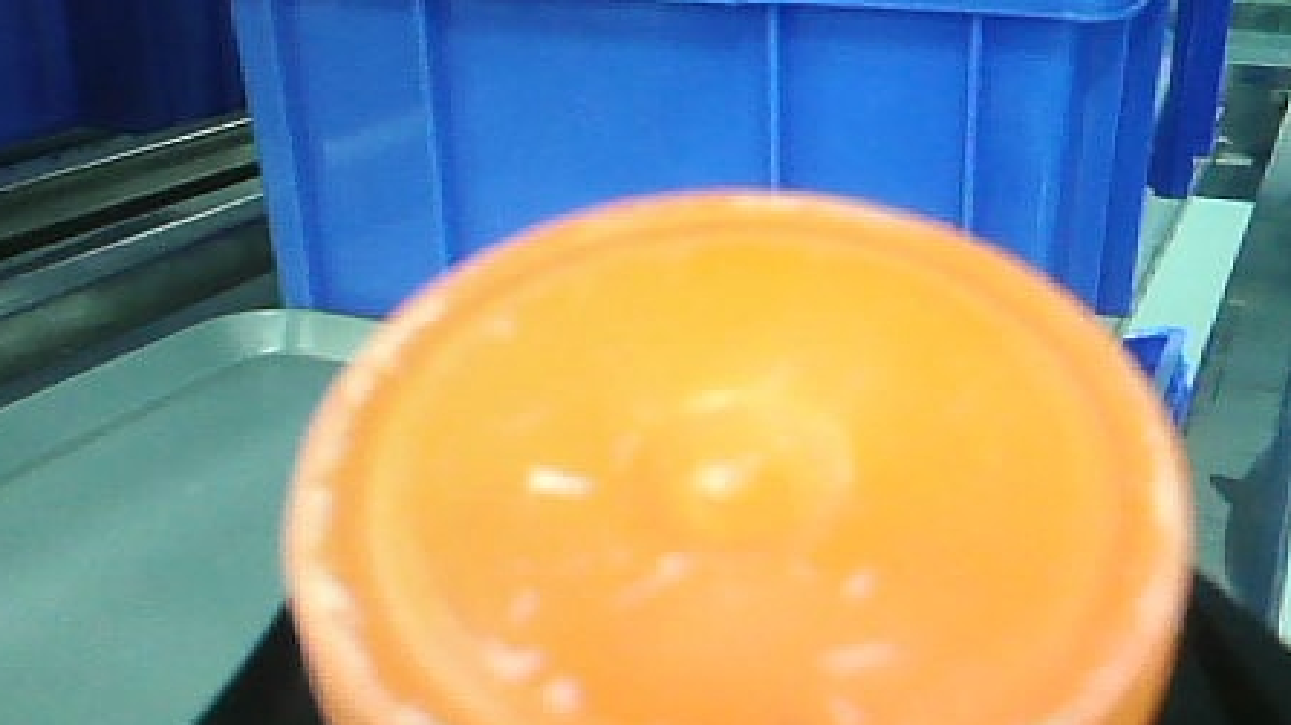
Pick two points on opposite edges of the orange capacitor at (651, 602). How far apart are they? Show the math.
Actual size ~ 4.7 cm
Edge pixels: (290, 602), (1185, 602)
Size in the image = 1185 - 290 = 895 px
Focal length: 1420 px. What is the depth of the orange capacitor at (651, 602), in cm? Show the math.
Depth = focal length * actual size / size in the image = 1420 * 4.7 / 895 = 7.5 cm
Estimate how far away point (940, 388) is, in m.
0.08
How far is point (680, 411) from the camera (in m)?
0.08
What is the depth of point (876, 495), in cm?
7.8
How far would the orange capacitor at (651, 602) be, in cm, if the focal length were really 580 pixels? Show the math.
Depth = focal length * actual size / size in the image = 580 * 4.7 / 895 = 3.0 cm
